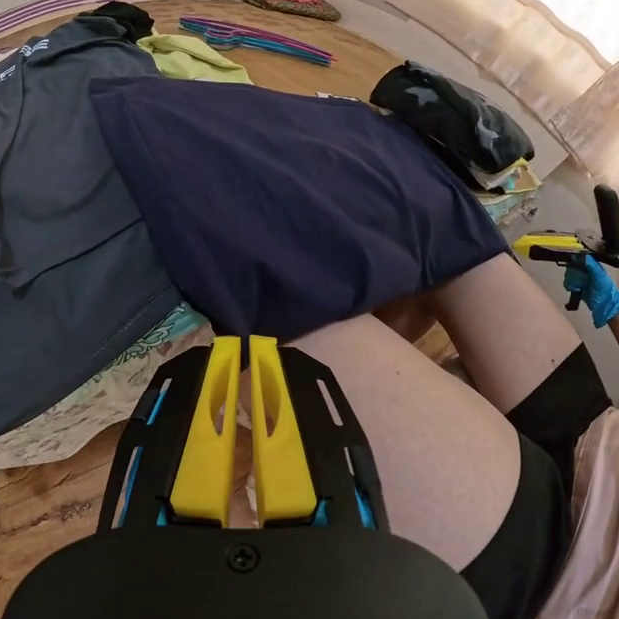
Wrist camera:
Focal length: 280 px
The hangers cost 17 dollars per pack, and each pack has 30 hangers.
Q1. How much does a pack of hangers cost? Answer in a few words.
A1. 17 dollars

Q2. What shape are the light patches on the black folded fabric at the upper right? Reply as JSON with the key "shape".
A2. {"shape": "star"}

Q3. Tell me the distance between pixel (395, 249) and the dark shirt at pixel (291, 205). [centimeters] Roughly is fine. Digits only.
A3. 11

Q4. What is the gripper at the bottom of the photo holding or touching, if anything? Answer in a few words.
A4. The edge of the navy fabric

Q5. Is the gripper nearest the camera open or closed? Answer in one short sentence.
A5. Its jaws are nearly closed.

